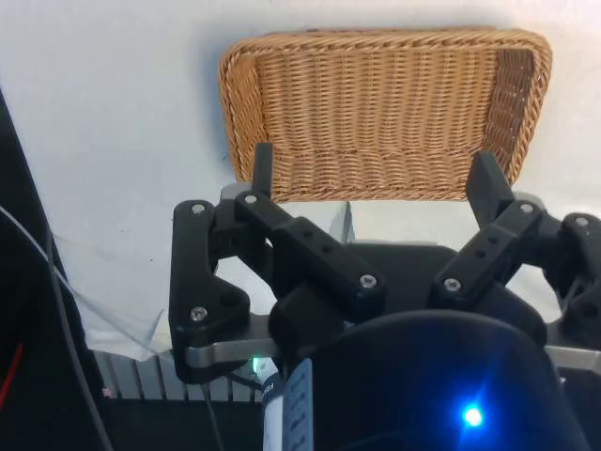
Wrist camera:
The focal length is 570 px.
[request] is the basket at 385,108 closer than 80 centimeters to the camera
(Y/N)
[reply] Y
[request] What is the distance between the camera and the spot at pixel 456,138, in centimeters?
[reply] Estimated at 62.1 centimeters.
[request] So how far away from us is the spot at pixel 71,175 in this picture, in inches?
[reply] 26.6 inches or so.
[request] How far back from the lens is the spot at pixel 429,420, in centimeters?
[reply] Depth: 9.8 centimeters.
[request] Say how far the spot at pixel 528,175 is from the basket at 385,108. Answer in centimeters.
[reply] About 20.2 centimeters.
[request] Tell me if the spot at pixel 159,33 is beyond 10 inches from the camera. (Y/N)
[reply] Y
